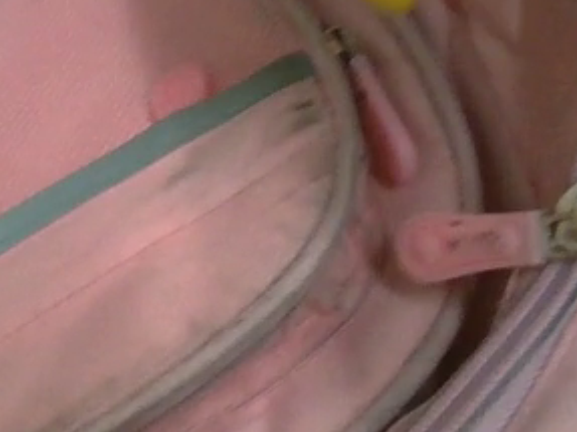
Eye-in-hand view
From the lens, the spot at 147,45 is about 20.0cm away.
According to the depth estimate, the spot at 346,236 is 16.4cm from the camera.
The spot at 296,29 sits 18.8cm from the camera.
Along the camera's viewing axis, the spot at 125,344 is 15.4cm out.
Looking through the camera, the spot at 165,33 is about 20.0cm away.
